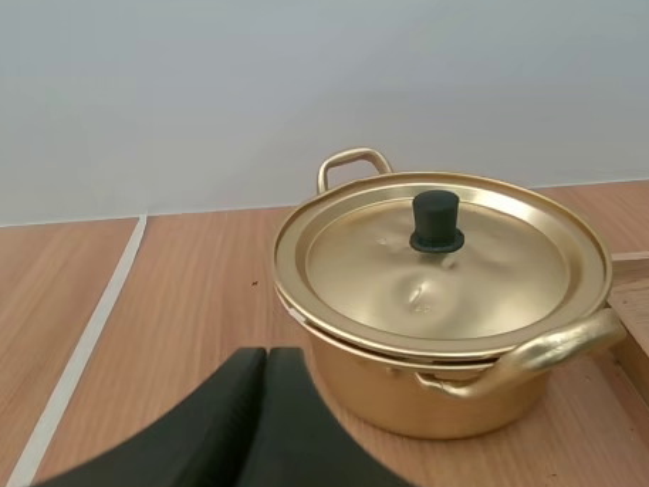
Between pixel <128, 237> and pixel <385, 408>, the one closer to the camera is pixel <385, 408>.
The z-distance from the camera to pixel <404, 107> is 45.4 centimeters.
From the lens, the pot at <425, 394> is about 24.0 centimeters away.
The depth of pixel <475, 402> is 24.7 centimeters.
